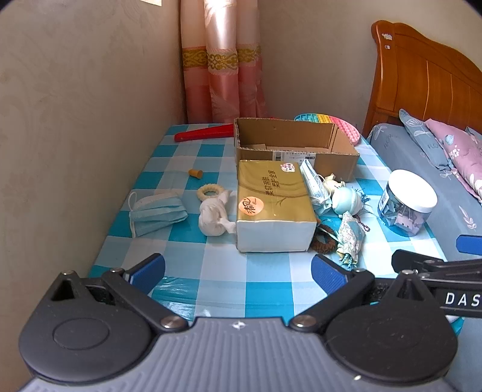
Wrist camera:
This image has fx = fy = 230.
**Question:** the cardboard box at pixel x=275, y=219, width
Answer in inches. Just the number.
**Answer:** 3.5

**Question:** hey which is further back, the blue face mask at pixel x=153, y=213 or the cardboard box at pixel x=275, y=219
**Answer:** blue face mask

